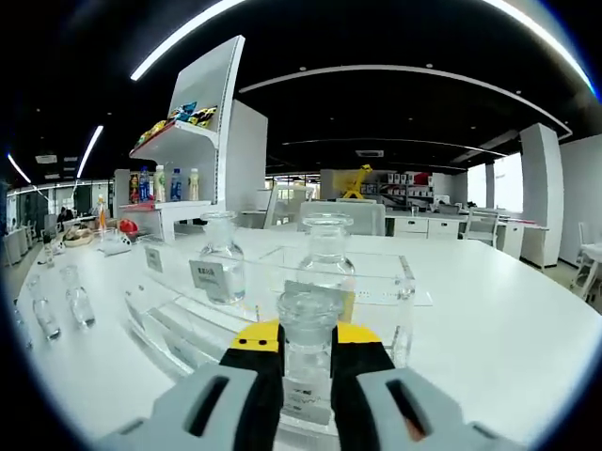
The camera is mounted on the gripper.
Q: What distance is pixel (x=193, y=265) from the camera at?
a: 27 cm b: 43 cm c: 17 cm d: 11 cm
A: c
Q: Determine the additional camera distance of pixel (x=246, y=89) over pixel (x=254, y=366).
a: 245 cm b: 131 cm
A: a
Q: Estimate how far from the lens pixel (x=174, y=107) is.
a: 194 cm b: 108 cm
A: b
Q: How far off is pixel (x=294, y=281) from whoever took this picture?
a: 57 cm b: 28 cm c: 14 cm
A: c
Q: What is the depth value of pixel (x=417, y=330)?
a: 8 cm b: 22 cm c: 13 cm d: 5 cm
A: b
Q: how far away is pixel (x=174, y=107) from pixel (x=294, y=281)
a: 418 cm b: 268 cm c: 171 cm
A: c
